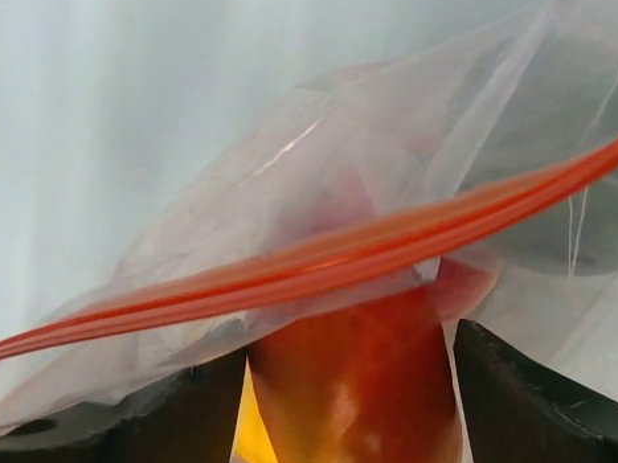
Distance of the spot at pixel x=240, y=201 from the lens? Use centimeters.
26.8cm.
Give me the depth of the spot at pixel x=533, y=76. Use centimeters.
20.2cm.
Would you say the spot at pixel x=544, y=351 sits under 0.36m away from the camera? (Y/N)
Y.
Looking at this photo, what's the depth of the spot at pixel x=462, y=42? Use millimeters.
215mm.
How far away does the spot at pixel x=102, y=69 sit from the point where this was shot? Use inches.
12.3in.
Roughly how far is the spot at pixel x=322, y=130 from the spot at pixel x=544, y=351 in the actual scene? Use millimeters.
138mm.
